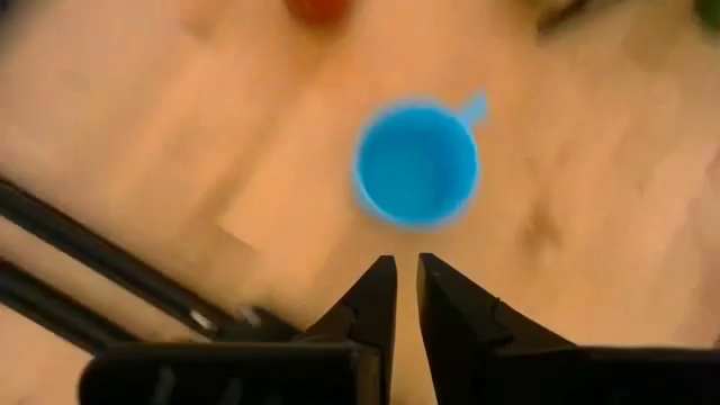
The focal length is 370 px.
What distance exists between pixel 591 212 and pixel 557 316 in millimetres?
108

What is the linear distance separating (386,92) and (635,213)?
27.8cm

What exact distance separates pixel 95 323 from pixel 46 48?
0.775 ft

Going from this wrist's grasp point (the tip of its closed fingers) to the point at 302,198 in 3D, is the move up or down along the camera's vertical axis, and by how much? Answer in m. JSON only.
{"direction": "up", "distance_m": 0.026}

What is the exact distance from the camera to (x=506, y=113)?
35.3 centimetres

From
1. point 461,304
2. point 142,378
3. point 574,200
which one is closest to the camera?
point 142,378

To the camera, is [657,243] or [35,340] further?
[657,243]

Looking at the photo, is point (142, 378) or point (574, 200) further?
point (574, 200)

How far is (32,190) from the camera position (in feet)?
0.993

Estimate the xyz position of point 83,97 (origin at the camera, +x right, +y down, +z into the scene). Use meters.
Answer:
(-0.241, -0.094, 0.311)

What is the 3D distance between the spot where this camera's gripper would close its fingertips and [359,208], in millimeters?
224

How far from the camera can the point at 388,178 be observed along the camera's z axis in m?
0.327

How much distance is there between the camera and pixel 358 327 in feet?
0.203

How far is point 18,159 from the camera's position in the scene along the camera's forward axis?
0.302 meters

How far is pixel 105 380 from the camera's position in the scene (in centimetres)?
3.4

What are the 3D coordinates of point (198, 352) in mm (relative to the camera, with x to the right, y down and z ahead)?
(-15, 14, 34)

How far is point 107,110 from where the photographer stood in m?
0.313

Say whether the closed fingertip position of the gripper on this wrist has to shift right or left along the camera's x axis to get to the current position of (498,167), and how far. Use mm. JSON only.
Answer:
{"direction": "right", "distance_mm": 120}

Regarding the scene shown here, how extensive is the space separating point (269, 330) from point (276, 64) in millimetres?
235

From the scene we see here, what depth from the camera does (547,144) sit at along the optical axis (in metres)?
0.357

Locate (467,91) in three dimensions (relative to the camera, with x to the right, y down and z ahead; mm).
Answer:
(101, -111, 350)

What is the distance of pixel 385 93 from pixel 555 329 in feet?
0.906

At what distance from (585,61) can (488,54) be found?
104 millimetres

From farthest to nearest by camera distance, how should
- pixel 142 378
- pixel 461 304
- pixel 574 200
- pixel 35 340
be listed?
pixel 574 200 → pixel 35 340 → pixel 461 304 → pixel 142 378

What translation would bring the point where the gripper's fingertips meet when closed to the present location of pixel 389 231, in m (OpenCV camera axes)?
(0.014, 0.003, 0.224)

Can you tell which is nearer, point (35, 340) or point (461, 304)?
point (461, 304)

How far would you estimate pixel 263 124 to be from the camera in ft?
1.073
